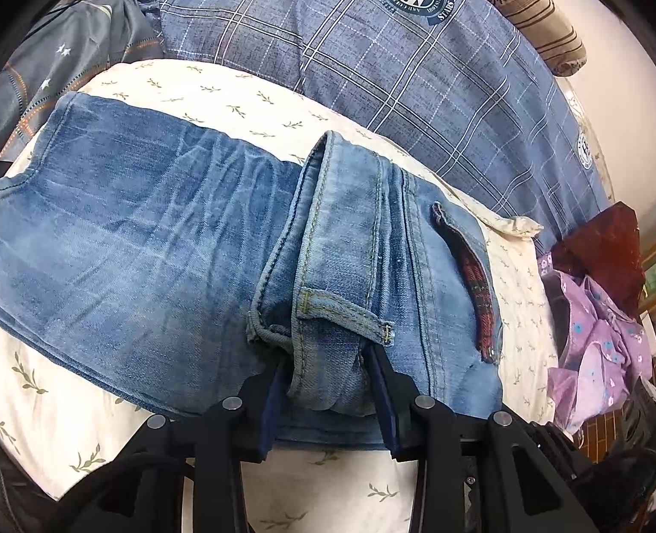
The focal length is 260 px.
[INFO] the jeans at (162,266) or point (193,114) farther away: point (193,114)
[INFO] 3D dist point (232,110) to the jeans at (162,266) (cm): 19.8
[INFO] distance camera to point (232,110) (cm): 23.3
[INFO] point (294,418) range from camera (cm): 11.3
[INFO] sensor-to-point (249,286) distance (cm): 14.7
[INFO] sensor-to-point (192,193) distance (cm): 15.8
